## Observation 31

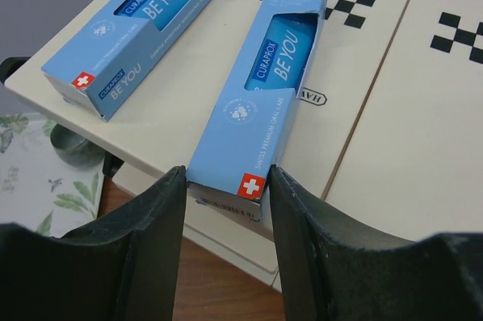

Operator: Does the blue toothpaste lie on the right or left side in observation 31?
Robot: left
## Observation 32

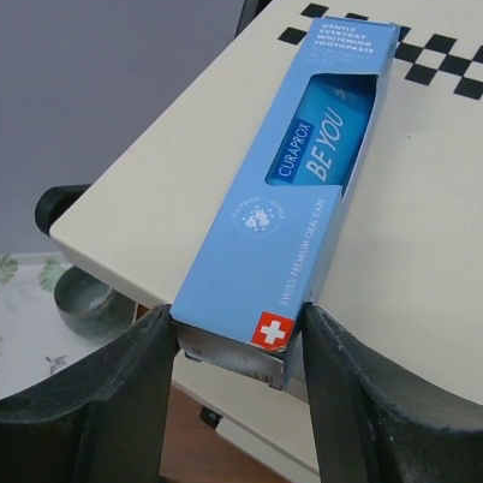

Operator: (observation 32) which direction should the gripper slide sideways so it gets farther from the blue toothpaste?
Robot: left
